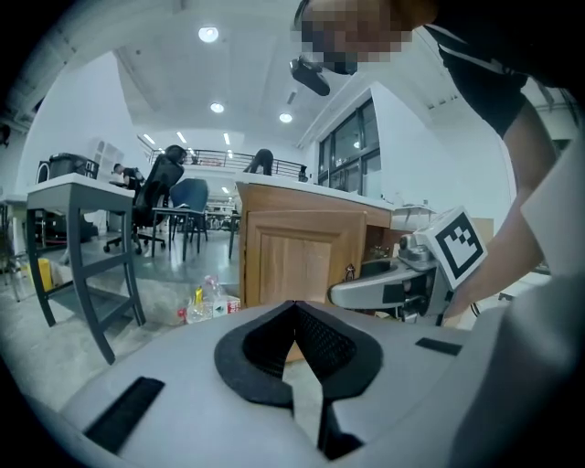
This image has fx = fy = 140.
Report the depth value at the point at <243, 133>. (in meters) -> 5.66
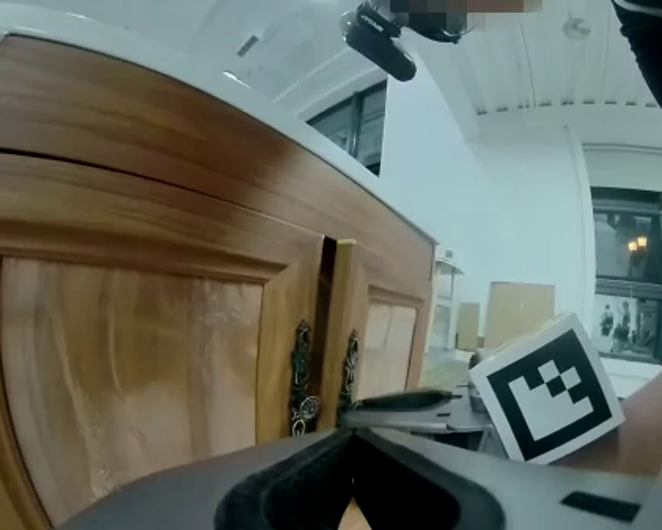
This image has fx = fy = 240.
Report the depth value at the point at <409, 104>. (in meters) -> 3.24
